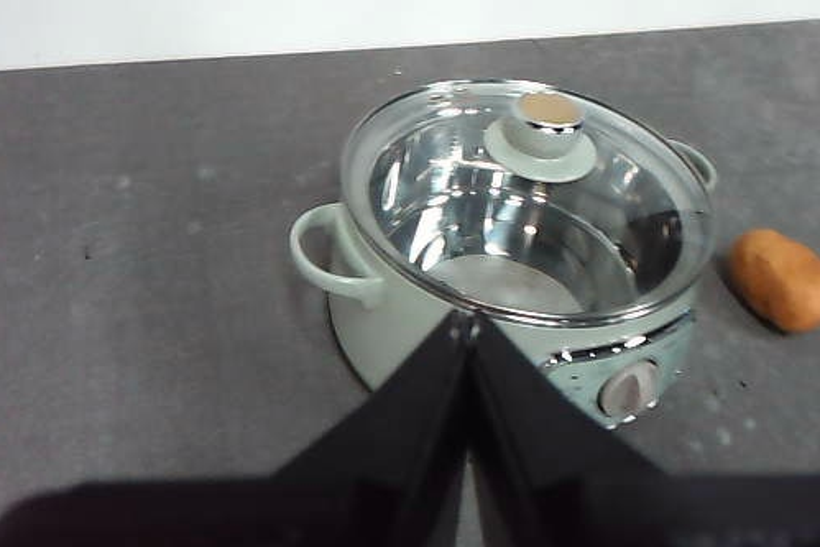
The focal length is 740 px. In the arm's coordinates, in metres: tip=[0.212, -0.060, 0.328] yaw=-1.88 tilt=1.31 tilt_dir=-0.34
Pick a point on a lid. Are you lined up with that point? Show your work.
Lid: pixel (521, 199)
Where the gripper would land if it went straight down: below the image
Offset right in the image ≈ 0.074 m
Offset up in the image ≈ 0.368 m
Image right, in the arm's axes = (cos(yaw), sin(yaw)) = (cos(-1.88), sin(-1.88)) = (-0.304, -0.953)
Image up, in the arm's axes = (-sin(yaw), cos(yaw)) = (0.953, -0.304)
Move = offset right × image right + offset up × image up = 0.074 × (-0.304, -0.953) + 0.368 × (0.953, -0.304) = (0.328, -0.182) m
Target = tip + move = (0.212, -0.060) + (0.328, -0.182) = (0.540, -0.242) m
Distance to move = √(0.328² + (-0.182)²) = 0.375 m
Lined up (within 0.02 m)? 0.375 ≥ 0.02, so no
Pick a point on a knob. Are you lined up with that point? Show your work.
Knob: pixel (630, 391)
Where the gripper would land if it went straight down: below the image
Offset right in the image ≈ 0.121 m
Offset up in the image ≈ 0.179 m
Image right, in the arm's axes = (cos(yaw), sin(yaw)) = (cos(-1.88), sin(-1.88)) = (-0.304, -0.953)
Image up, in the arm's axes = (-sin(yaw), cos(yaw)) = (0.953, -0.304)
Move = offset right × image right + offset up × image up = 0.121 × (-0.304, -0.953) + 0.179 × (0.953, -0.304) = (0.134, -0.170) m
Target = tip + move = (0.212, -0.060) + (0.134, -0.170) = (0.346, -0.230) m
Distance to move = √(0.134² + (-0.170)²) = 0.216 m
Lined up (within 0.02 m)? 0.216 ≥ 0.02, so no
